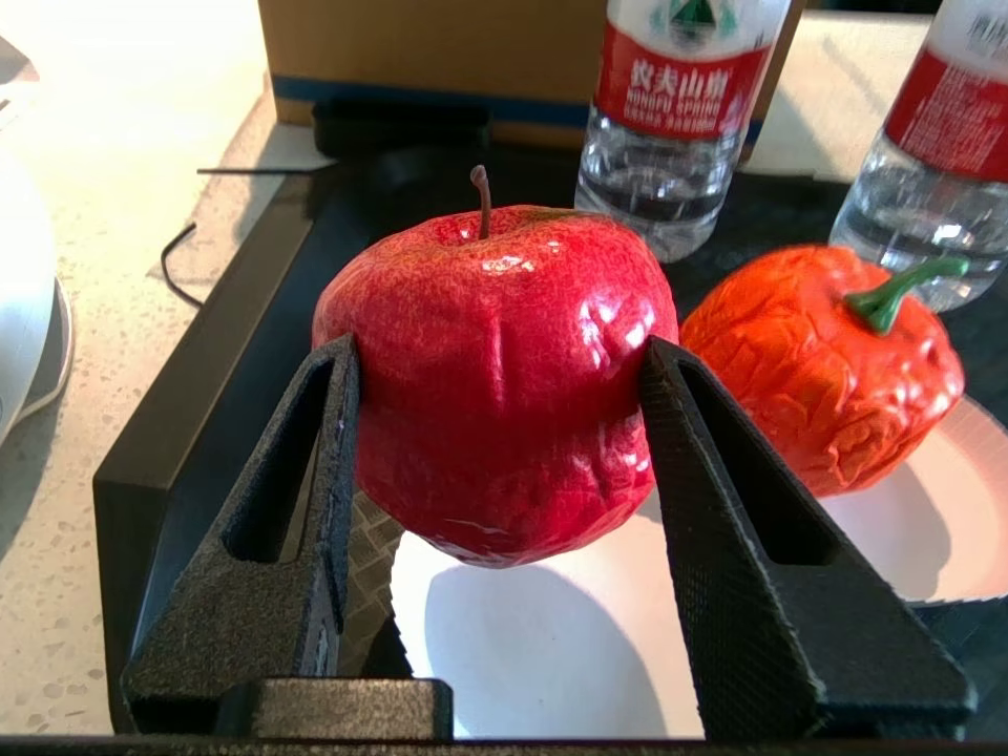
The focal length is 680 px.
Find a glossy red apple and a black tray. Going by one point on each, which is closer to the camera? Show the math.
Glossy red apple: pixel (507, 440), depth ≈ 9.9 cm
Black tray: pixel (211, 345), depth ≈ 23.4 cm
Compare the depths: 9.9 < 23.4
Closer to the camera: glossy red apple
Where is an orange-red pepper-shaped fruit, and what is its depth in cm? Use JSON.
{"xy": [820, 363], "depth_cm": 18.3}
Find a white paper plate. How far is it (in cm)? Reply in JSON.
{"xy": [548, 631], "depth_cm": 18.8}
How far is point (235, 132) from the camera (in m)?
0.402
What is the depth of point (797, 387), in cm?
18.4
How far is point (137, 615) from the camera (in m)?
0.178
